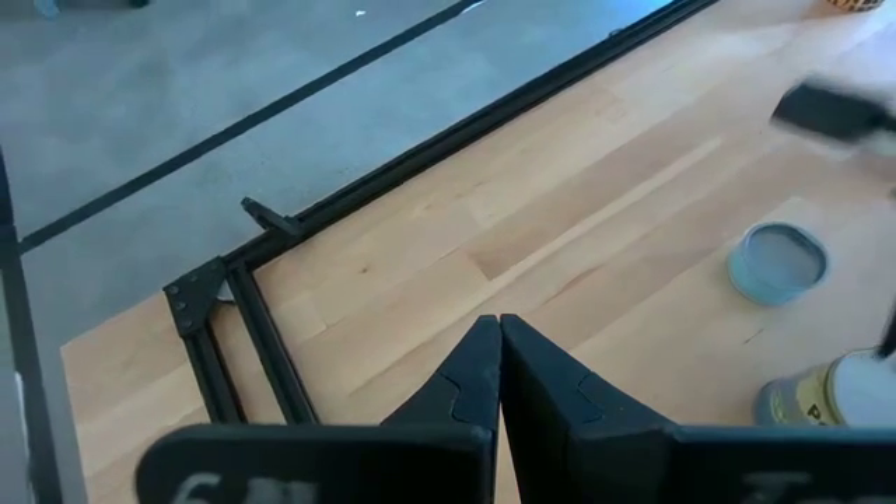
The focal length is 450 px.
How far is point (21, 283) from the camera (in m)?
1.54
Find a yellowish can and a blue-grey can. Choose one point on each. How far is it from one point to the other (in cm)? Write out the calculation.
Yellowish can: at (832, 394), depth ~ 26.6 cm
Blue-grey can: at (777, 262), depth ~ 37.8 cm
Offset across the image ~ 9.1 cm
Depth offset = 37.8 - 26.6 = 11.2 cm
Straight-line distance = sqrt(offset across the image**2 + depth offset**2) = sqrt(9.1**2 + 11.2**2) = 14.4 cm
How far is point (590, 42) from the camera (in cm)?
174.9
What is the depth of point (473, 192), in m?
0.47
